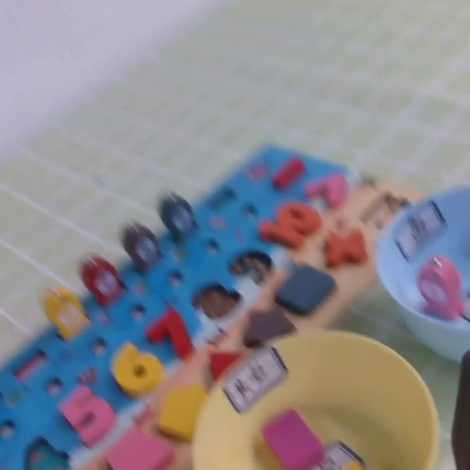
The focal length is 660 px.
### How far away from the viewer does the label card @ [263, 371] sit? Give it in centimetres. Just the number.
38.1

### For my lab report, what is the width of the label card @ [263, 371]? Give it in centimetres. Just the number.
2.1

### wondering how long the label card @ [263, 371] is
Give it in centimetres. Just the number.
3.7

